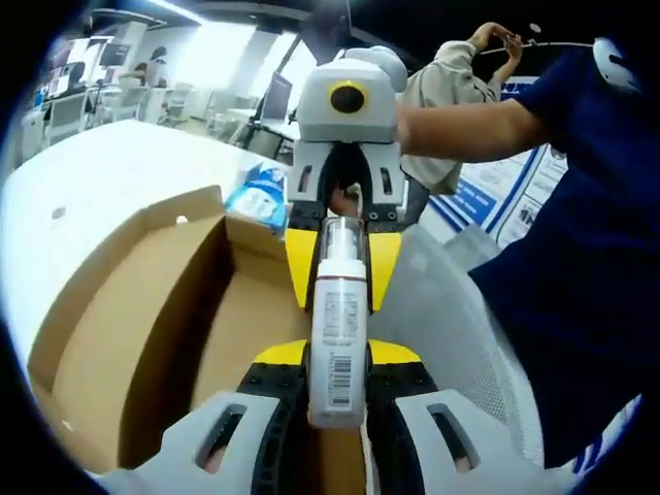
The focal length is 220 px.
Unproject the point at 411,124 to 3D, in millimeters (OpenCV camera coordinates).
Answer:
(86, -142, 215)

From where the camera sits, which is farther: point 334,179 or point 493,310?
point 493,310

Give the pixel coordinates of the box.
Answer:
[124, 340]

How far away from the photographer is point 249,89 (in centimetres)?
341.7

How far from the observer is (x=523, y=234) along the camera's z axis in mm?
1030

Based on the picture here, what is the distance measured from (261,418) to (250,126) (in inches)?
42.17

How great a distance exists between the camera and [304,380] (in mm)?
73

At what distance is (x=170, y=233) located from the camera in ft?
0.710

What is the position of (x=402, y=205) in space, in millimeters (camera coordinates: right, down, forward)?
(44, -27, 143)

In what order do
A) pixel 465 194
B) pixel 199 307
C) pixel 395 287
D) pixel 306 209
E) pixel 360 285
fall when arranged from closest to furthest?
pixel 360 285
pixel 306 209
pixel 199 307
pixel 395 287
pixel 465 194

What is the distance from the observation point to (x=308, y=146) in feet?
0.528

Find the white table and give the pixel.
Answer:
(94, 175)

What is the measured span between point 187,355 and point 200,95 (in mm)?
5169

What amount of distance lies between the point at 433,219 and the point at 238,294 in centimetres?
212.2

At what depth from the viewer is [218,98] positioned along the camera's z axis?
127.30 inches

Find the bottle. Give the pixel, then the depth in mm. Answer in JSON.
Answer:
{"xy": [338, 330], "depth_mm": 101}

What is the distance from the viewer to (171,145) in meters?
0.518

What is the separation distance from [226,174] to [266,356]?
574mm

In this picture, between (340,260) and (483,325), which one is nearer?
(340,260)

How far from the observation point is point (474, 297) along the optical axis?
251 millimetres
